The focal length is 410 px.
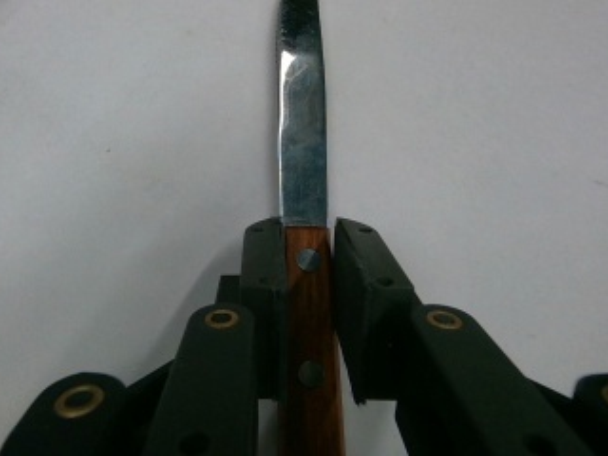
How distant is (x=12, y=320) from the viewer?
4.00 inches

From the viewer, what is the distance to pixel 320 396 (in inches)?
3.37

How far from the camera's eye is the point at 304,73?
0.118 m

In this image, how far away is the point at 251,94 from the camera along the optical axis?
0.133m

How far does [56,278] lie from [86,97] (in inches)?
2.32

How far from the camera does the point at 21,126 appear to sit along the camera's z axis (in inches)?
4.74

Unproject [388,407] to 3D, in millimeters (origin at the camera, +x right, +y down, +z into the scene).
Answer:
(19, 41, 96)

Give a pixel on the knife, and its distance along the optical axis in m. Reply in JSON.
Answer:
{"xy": [304, 171], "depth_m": 0.102}

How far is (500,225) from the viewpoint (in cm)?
12.6

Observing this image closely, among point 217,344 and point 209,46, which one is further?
point 209,46

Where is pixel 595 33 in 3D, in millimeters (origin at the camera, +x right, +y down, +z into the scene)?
(105, -70, 156)

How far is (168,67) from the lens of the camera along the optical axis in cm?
13.3

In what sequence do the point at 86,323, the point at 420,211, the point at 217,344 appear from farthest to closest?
1. the point at 420,211
2. the point at 86,323
3. the point at 217,344

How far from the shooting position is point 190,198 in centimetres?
11.8

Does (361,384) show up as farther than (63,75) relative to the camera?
No

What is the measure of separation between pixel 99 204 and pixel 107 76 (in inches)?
1.79

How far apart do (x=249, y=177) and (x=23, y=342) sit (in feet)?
0.246
